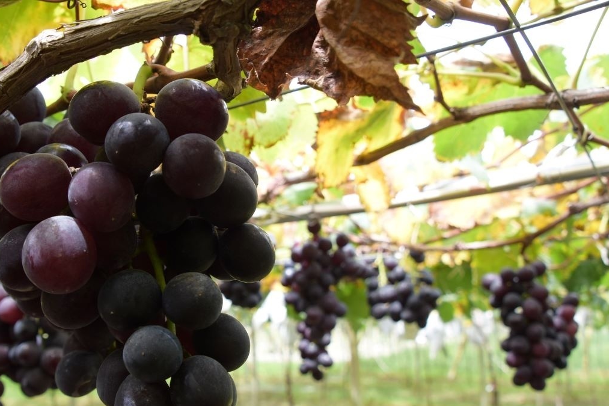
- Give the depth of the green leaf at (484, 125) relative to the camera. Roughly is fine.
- approximately 50 cm
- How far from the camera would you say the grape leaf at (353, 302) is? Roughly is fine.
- approximately 99 cm
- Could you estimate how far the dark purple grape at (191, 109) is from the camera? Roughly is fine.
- approximately 24 cm
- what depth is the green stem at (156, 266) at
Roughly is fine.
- approximately 26 cm
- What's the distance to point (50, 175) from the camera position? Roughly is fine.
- approximately 24 cm
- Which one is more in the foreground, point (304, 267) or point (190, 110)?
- point (190, 110)
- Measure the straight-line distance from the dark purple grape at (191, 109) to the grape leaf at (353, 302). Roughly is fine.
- approximately 78 cm
